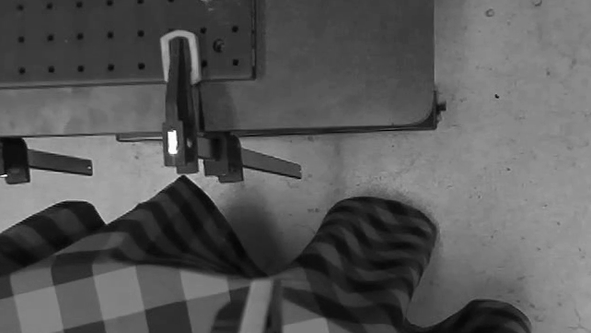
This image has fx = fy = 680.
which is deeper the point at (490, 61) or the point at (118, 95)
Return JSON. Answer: {"result": "point at (490, 61)"}
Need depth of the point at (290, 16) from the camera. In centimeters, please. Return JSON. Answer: {"result_cm": 53.9}
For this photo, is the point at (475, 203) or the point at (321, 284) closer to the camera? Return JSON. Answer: {"result": "point at (321, 284)"}
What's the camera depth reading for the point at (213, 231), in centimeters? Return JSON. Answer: {"result_cm": 91.2}
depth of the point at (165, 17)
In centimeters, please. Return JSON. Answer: {"result_cm": 54.9}
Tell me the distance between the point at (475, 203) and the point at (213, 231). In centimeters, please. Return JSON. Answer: {"result_cm": 57.7}
